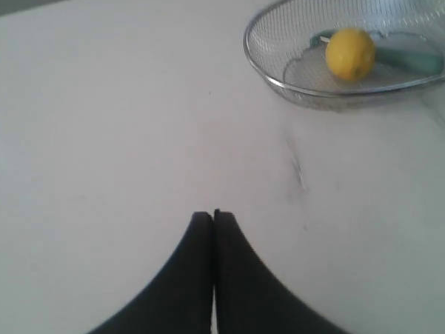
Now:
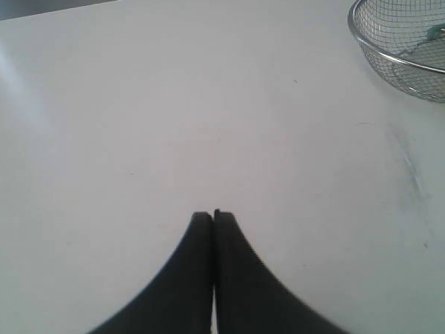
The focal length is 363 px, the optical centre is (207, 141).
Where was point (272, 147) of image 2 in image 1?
[193, 161]
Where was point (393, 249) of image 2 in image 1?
[284, 235]
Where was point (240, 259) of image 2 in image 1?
on the gripper
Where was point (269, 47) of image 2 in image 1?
[185, 61]
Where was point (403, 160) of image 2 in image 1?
[291, 161]
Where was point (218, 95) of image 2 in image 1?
[144, 115]
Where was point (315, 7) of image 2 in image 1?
[221, 15]
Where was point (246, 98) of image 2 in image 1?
[169, 117]
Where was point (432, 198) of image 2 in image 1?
[311, 190]
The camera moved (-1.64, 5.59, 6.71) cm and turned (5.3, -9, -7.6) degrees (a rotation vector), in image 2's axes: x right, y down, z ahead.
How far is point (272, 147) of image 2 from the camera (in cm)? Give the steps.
In image 1: (193, 161)
Lens distortion: small
Without the rotation = (193, 161) rotated by (-5.3, 9, 7.6) degrees = (245, 197)
Parallax in y = 197 - 147 = 50 px
Pixels from centre = 197 - 141 = 56 px
Depth = (focal length * move down - pixels from centre * move ahead) / parallax = (363 * 5.59 - 56 * 6.71) / 50 = (2029.17 - 375.76) / 50 = 1653.41 / 50 = 33.1 cm
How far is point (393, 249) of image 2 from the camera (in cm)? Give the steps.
In image 1: (284, 235)
Lens distortion: small
Without the rotation = (284, 235) rotated by (-5.3, 9, 7.6) degrees = (333, 291)
Parallax in x = 333 - 393 = -60 px
Pixels from centre = 333 - 207 = 126 px
Depth = (focal length * move right - pixels from centre * move ahead) / parallax = (363 * (-1.64) - 126 * 6.71) / (-60) = (-595.32 - 845.46) / (-60) = -1440.78 / (-60) = 24.0 cm
